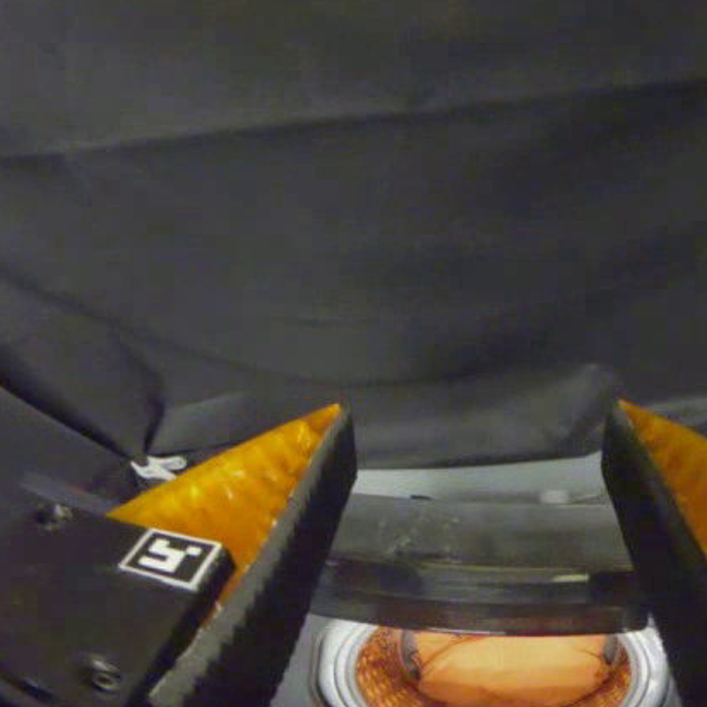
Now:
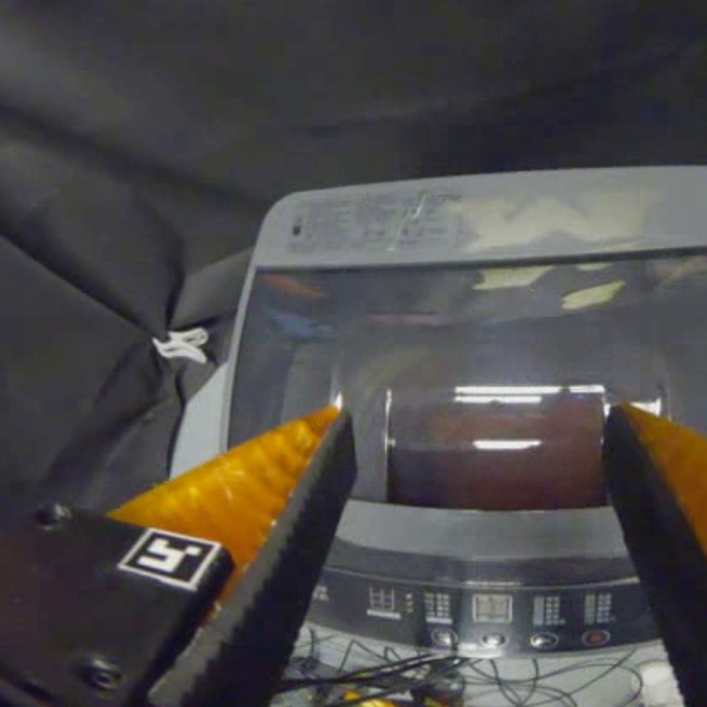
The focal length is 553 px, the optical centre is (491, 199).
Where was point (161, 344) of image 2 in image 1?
[139, 467]
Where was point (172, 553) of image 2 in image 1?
on the gripper
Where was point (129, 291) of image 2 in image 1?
[106, 421]
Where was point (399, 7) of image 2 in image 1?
[401, 236]
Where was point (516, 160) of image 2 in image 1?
[520, 359]
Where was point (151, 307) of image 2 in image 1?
[129, 436]
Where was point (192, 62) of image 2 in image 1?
[165, 257]
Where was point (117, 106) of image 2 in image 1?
[88, 277]
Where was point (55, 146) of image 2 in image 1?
[28, 291]
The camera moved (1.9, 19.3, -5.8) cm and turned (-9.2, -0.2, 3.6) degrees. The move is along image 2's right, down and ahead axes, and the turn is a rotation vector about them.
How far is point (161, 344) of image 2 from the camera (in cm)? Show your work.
In image 1: (139, 467)
Lens distortion: too large to triangulate
Depth by eye ≈ 109.7 cm
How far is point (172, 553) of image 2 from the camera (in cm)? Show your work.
In image 1: it moves with the camera, so can't triangulate
Depth by eye ≈ 6.0 cm
